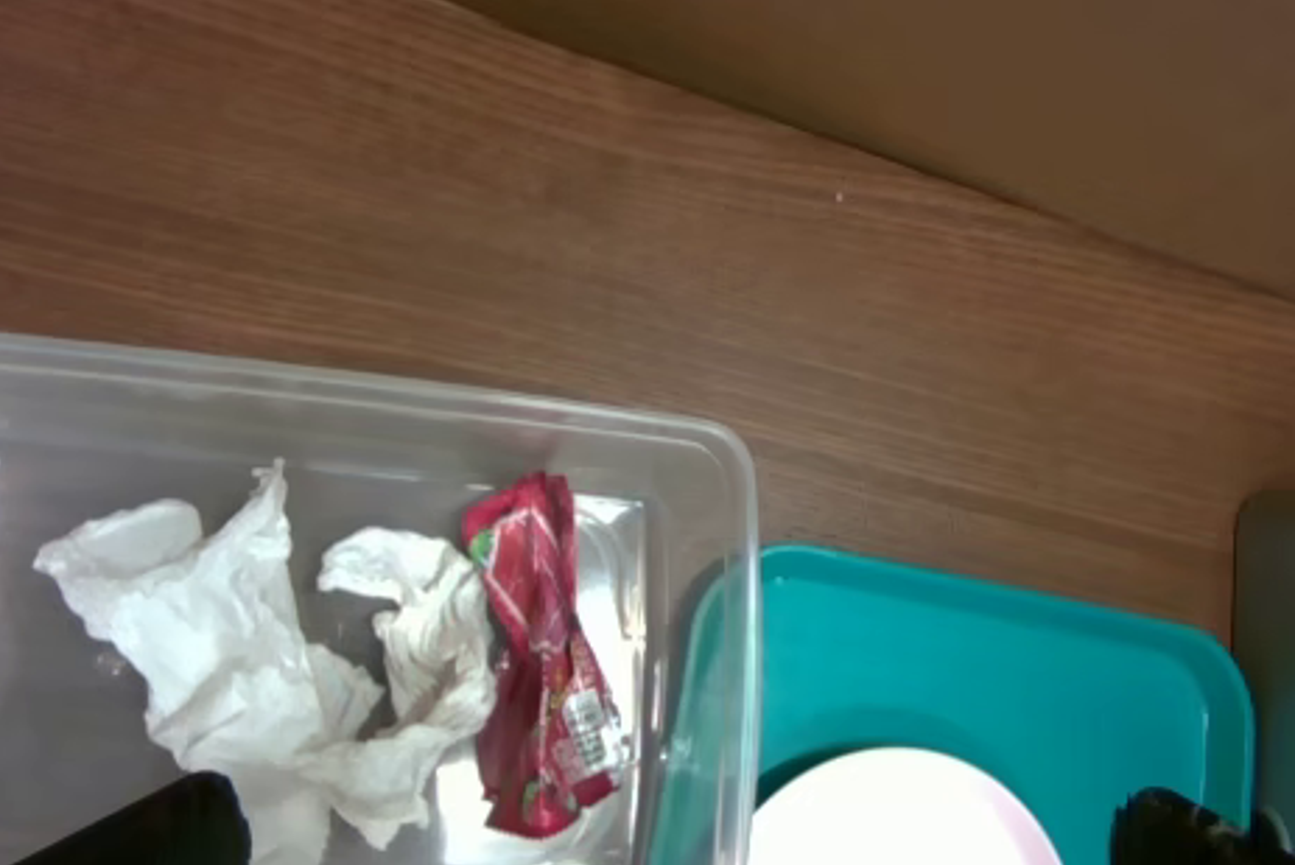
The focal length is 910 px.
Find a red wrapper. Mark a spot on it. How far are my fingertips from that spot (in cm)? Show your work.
Where the fingertips would meet: pixel (676, 825), depth ≈ 9.5 cm
Red wrapper: pixel (552, 737), depth ≈ 34.4 cm
Forward = object depth − fingertip depth = 34.4 − 9.5 = 24.9 cm
Right of the fingertips ≈ -4.9 cm
Down from the fingertips ≈ 5.5 cm
Straight-line distance = √(forward² + right² + down²) = √(24.9² + (-4.9)² + 5.5²) = 26.0 cm
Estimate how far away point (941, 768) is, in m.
0.414
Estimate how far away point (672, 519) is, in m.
0.403
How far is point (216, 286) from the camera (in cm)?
37.6
